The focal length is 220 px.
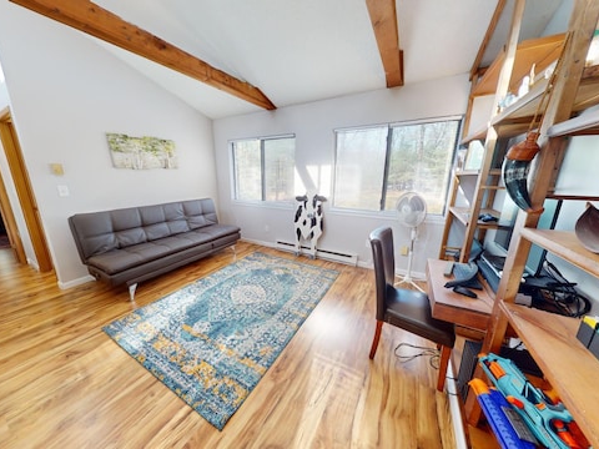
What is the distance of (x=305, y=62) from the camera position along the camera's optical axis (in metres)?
2.44

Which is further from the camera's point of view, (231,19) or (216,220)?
(216,220)

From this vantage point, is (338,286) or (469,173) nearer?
(469,173)

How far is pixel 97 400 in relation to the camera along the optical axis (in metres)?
1.30

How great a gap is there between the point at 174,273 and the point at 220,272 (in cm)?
63

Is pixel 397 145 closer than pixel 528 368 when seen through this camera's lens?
No

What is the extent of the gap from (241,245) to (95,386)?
2765 mm

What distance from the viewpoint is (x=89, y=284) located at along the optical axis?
2557 millimetres

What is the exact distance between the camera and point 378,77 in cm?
258

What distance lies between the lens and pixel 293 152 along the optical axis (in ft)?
11.3

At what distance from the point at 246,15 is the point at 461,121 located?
2.42 meters

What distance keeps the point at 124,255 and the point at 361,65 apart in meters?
3.34

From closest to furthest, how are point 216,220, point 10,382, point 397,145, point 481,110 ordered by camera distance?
1. point 10,382
2. point 481,110
3. point 397,145
4. point 216,220

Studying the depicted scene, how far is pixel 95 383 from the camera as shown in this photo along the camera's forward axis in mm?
1394

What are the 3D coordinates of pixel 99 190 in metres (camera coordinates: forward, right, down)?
(2.66, -2.59, -0.44)

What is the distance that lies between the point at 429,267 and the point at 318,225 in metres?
1.84

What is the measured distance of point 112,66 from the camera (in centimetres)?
265

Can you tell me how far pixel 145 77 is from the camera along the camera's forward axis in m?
2.96

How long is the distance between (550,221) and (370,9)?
1.67 meters

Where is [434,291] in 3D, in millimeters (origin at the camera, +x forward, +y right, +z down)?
(1350, 769, 389)

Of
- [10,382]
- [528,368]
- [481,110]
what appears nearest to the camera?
[528,368]

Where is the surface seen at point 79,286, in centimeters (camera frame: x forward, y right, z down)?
(251, -271, 75)

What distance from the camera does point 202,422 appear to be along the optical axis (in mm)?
1240
